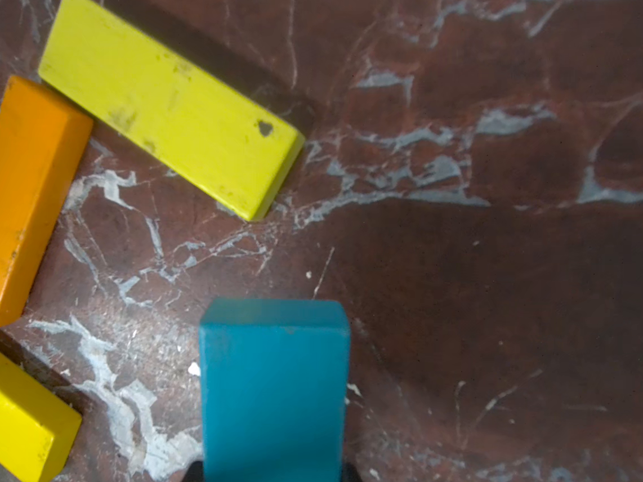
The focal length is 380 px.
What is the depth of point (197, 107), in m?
0.115
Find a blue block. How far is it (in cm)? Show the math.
Location: (271, 346)
Opposite edges: (204, 447), (341, 447)
Apparent size = 341 - 204 = 137 px
Physical size: about 2.8 cm
Distance from the camera = focal length * physical size / apparent size = 380 * 2.8 / 137 = 7.8 cm
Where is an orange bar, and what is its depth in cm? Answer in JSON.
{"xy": [41, 130], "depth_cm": 13.2}
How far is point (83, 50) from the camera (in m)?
0.124
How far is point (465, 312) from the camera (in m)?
0.114
